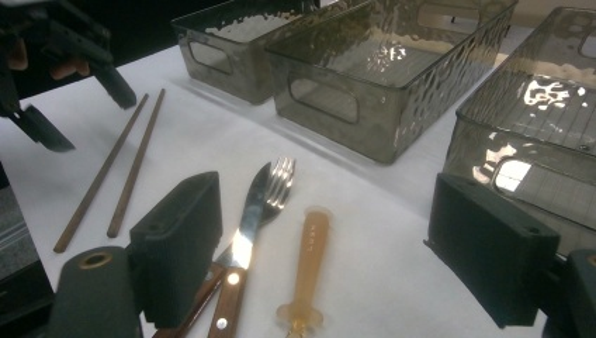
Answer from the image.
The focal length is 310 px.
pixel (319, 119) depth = 29.9 cm.
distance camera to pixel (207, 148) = 31.6 cm.
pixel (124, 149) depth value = 32.8 cm.
